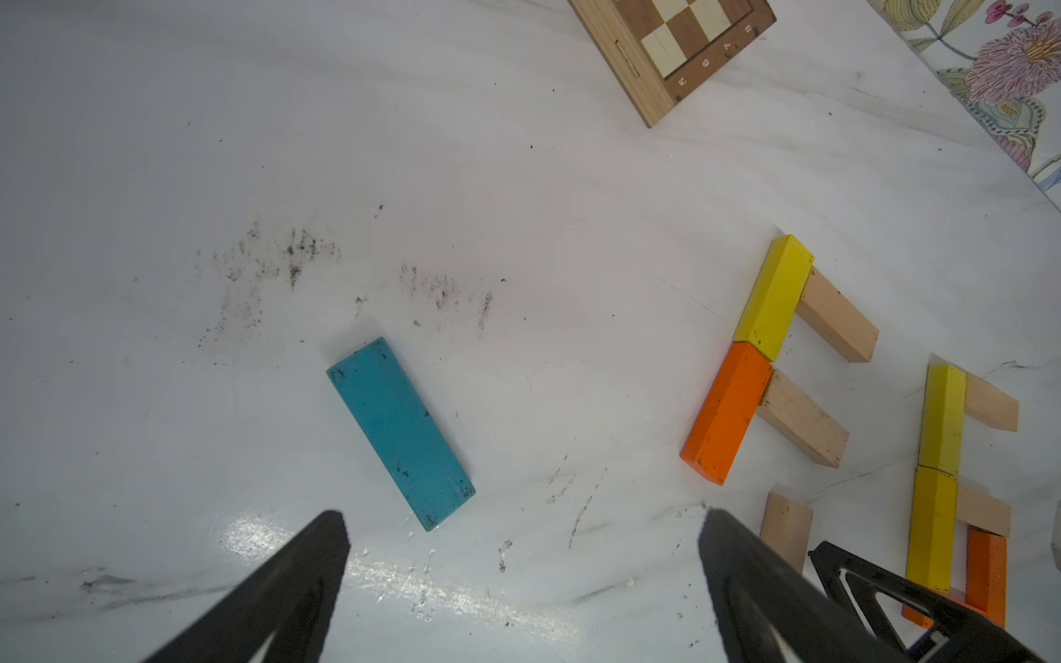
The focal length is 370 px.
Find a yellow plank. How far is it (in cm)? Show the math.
Pixel: (945, 388)
Edges: (938, 469), (949, 365)
Size in the image = sqrt((949 - 938)**2 + (469 - 365)**2) = 105 px
Actual size ~ 8.7 cm
Depth = focal length * actual size / size in the image = 370 * 8.7 / 105 = 30.7 cm
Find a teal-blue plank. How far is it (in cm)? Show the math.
Pixel: (370, 380)
Edges: (353, 353), (451, 513)
Size in the image = sqrt((451 - 353)**2 + (513 - 353)**2) = 188 px
Actual size ~ 8.9 cm
Depth = focal length * actual size / size in the image = 370 * 8.9 / 188 = 17.5 cm
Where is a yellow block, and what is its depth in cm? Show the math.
Pixel: (768, 316)
Edges: (755, 347), (797, 240)
Size in the image = sqrt((797 - 755)**2 + (347 - 240)**2) = 115 px
Actual size ~ 8.8 cm
Depth = focal length * actual size / size in the image = 370 * 8.8 / 115 = 28.3 cm
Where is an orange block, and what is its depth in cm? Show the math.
Pixel: (746, 371)
Edges: (700, 473), (756, 349)
Size in the image = sqrt((756 - 700)**2 + (473 - 349)**2) = 136 px
Actual size ~ 9.1 cm
Depth = focal length * actual size / size in the image = 370 * 9.1 / 136 = 24.8 cm
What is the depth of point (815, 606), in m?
0.064
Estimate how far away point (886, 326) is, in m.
0.330
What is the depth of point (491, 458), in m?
0.210
